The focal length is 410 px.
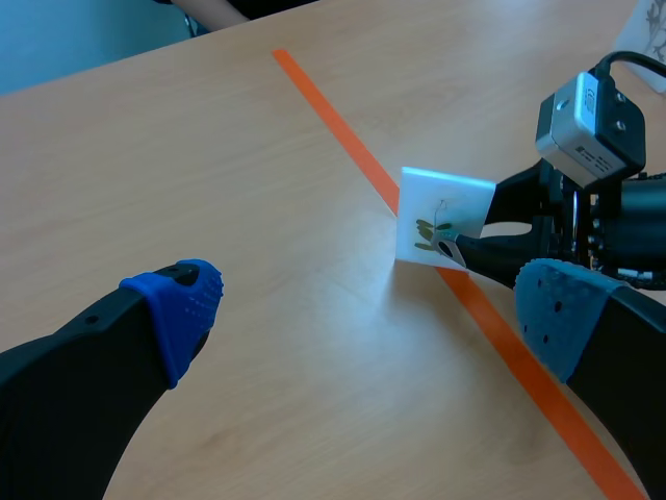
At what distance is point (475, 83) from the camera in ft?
1.505

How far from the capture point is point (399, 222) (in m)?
0.299

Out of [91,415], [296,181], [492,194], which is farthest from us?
[296,181]

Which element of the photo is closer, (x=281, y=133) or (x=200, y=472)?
(x=200, y=472)

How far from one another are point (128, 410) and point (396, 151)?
370 millimetres

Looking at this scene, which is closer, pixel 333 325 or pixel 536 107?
pixel 333 325

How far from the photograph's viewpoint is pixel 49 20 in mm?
833

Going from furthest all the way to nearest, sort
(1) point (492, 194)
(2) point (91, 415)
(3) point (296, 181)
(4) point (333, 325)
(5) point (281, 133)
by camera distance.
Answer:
(5) point (281, 133) → (3) point (296, 181) → (4) point (333, 325) → (1) point (492, 194) → (2) point (91, 415)

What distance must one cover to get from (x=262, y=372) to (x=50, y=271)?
0.735 feet

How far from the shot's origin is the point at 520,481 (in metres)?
0.251

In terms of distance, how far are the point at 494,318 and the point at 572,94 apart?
0.554 ft

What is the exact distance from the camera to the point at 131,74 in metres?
0.517

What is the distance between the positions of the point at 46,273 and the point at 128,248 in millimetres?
75

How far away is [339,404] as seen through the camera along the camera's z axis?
0.284 m

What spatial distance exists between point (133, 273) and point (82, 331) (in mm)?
313

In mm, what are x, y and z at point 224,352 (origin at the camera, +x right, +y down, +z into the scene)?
(-86, 72, 311)

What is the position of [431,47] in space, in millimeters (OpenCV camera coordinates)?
(117, -261, 502)

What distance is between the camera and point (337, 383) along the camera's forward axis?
292mm

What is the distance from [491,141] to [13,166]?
51.1 cm

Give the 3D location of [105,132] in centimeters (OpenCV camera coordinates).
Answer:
(-26.3, -14.2, 46.1)

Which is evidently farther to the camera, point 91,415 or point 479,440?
point 479,440

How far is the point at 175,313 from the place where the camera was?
0.310 ft

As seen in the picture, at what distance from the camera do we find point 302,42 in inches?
20.81
